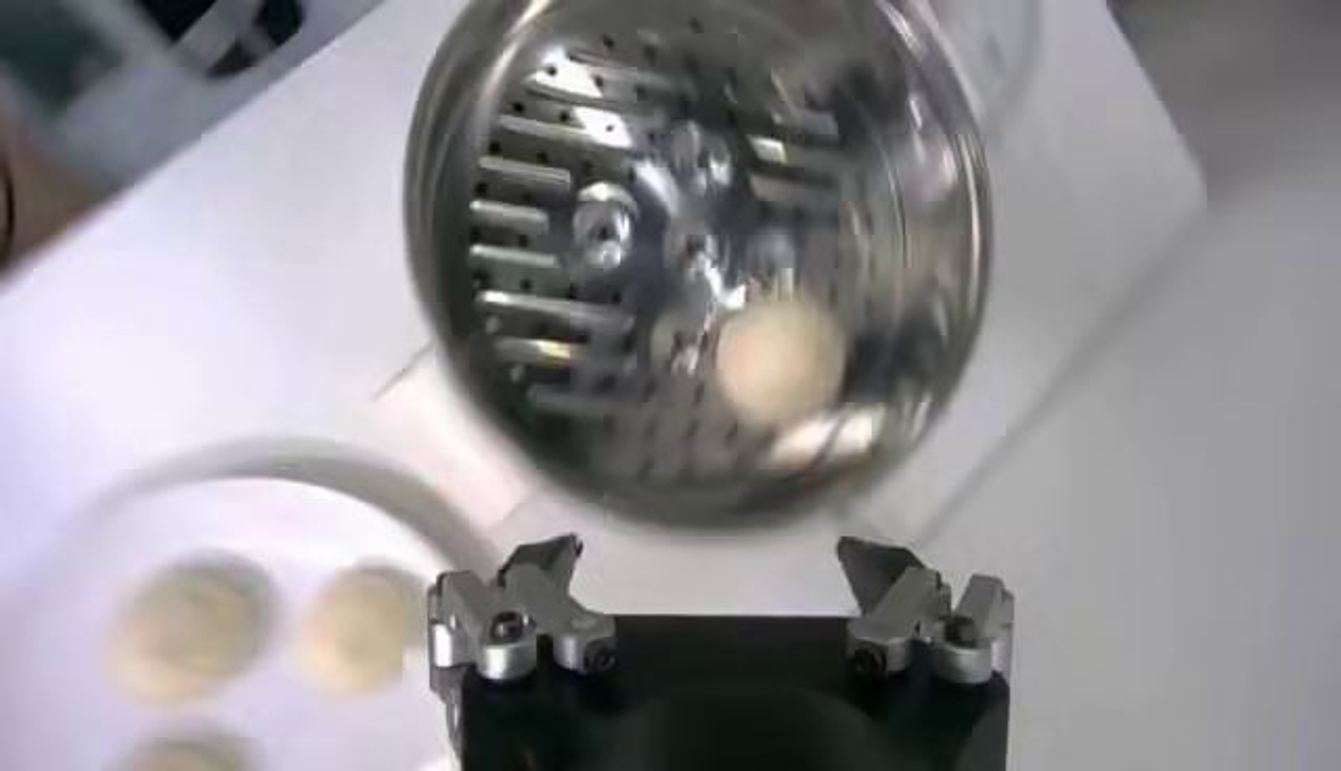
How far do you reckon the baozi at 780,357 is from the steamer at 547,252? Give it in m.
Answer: 0.147 meters
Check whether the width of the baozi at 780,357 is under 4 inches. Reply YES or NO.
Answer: YES
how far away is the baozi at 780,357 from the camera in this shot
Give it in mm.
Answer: 405 millimeters
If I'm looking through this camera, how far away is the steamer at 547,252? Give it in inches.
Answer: 15.1 inches
